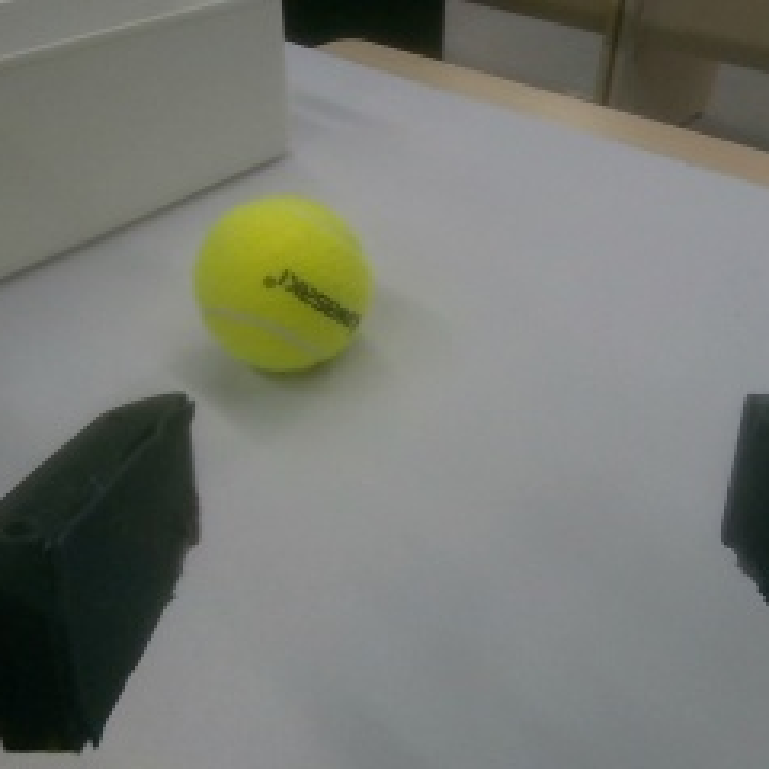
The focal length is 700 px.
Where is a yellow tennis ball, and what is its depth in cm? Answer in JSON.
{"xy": [280, 273], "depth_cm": 24.2}
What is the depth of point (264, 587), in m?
0.213
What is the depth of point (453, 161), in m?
0.422
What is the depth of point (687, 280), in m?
0.327
